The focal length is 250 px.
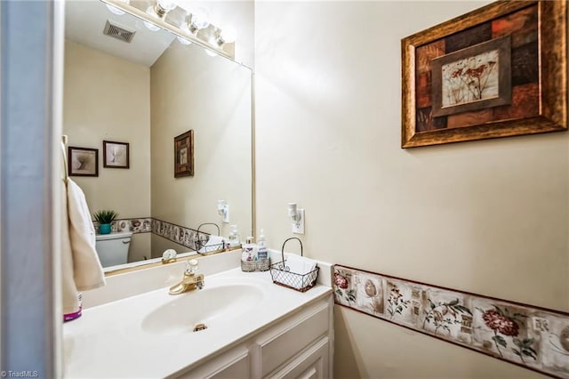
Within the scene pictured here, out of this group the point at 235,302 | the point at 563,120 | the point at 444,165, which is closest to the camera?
the point at 563,120

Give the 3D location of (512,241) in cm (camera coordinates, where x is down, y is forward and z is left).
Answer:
(15, 74, -67)

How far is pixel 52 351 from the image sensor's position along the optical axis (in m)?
0.34

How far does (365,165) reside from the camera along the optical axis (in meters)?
1.04

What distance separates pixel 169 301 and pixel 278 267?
0.53 meters

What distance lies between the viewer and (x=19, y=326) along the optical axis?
31 cm

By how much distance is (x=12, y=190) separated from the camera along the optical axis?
306mm

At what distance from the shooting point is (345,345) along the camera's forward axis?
111 cm

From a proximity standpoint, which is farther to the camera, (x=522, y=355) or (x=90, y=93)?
(x=90, y=93)

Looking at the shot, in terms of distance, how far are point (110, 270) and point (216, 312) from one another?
46 centimetres

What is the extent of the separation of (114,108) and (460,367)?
1.60m

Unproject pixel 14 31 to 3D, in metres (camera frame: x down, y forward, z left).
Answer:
(-0.19, 0.31, 0.33)

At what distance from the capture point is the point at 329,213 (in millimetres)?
1156

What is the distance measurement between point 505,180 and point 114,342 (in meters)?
1.24

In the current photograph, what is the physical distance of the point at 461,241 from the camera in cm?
83

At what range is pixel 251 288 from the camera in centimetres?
117

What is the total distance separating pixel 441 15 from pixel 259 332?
1.22 m

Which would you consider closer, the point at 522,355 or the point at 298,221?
the point at 522,355

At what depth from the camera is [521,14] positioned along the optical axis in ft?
2.34

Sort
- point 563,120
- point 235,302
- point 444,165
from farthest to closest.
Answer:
point 235,302, point 444,165, point 563,120

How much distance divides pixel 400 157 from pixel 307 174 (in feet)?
1.44

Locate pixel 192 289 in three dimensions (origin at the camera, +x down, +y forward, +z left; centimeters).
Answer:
(43, 109, 40)
